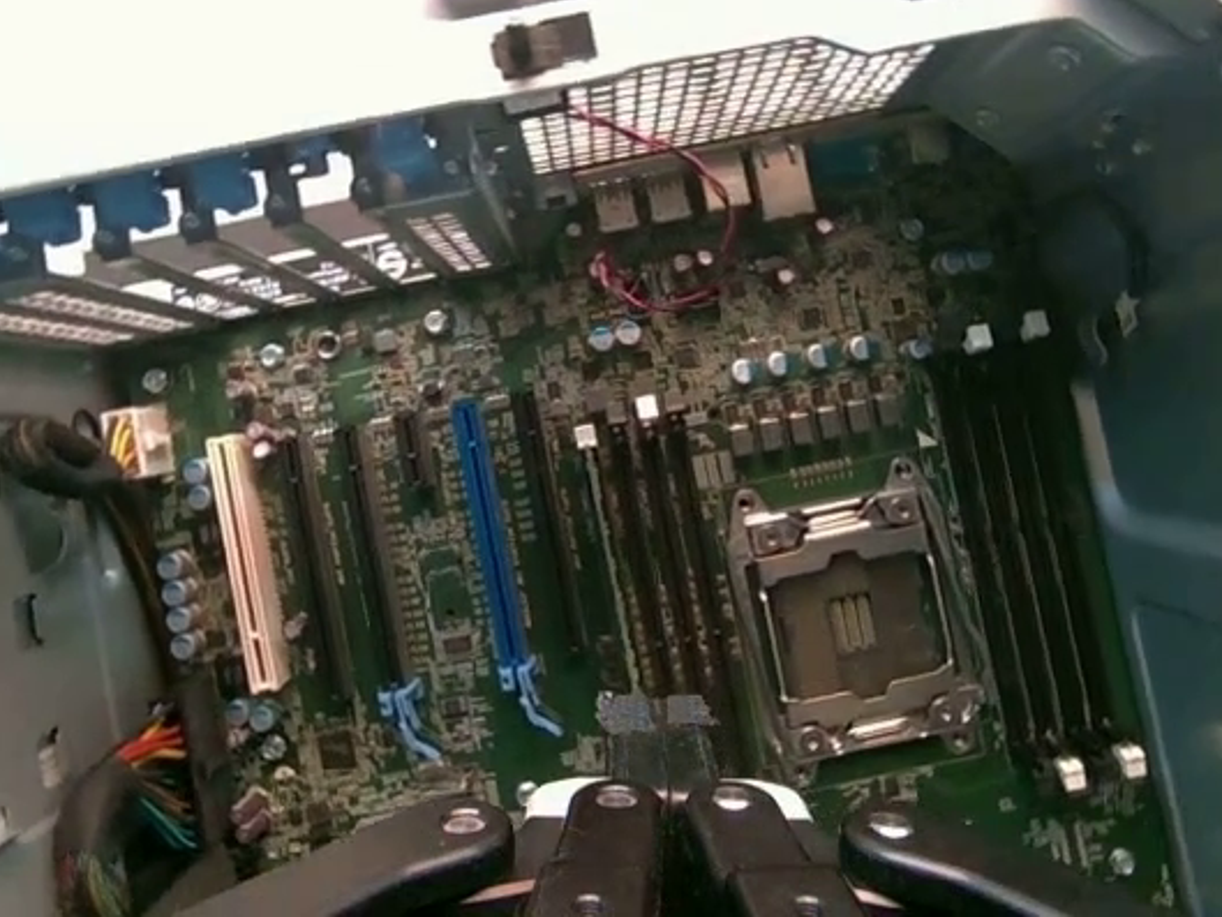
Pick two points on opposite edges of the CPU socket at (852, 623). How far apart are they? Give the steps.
True size: about 8.4 cm
Edges: (824, 503), (882, 746)
Apparent size = sqrt((882 - 824)^2 + (746 - 503)^2) = 250 px
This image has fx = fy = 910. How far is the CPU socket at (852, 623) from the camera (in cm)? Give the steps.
Depth = focal length * true size / apparent size = 910 * 8.4 / 250 = 30.6 cm
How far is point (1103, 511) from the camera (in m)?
0.314
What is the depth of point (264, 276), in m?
0.259
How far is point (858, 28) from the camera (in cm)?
18.3
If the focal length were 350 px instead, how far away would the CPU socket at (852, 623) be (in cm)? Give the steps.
Depth = focal length * true size / apparent size = 350 * 8.4 / 250 = 11.8 cm
